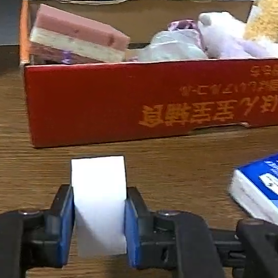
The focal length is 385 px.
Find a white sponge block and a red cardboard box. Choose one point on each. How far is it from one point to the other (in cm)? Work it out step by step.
White sponge block: pixel (98, 199), depth ≈ 13.8 cm
Red cardboard box: pixel (184, 97), depth ≈ 30.0 cm
Offset across the image ≈ 7.8 cm
Depth offset = 30.0 − 13.8 = 16.2 cm
Total distance = √(offset across the image² + depth offset²) = √(7.8² + 16.2²) = 18.0 cm
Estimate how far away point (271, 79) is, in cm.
30.8
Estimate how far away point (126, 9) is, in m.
0.490
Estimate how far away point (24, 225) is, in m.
0.099
